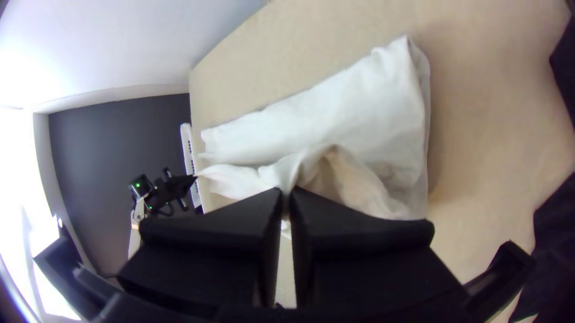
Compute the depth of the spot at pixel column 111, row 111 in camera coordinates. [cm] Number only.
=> 122.6
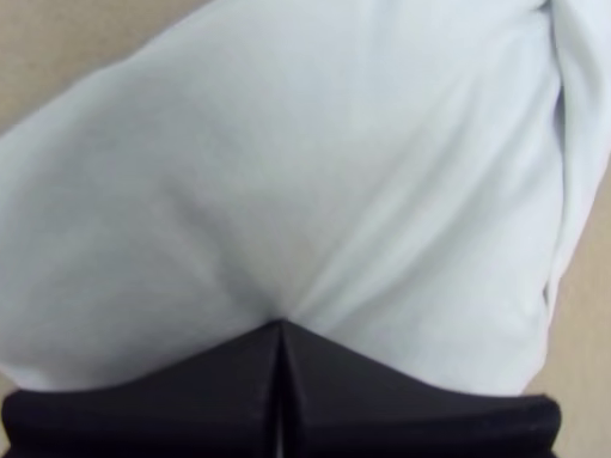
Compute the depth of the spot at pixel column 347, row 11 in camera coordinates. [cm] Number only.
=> 11.6
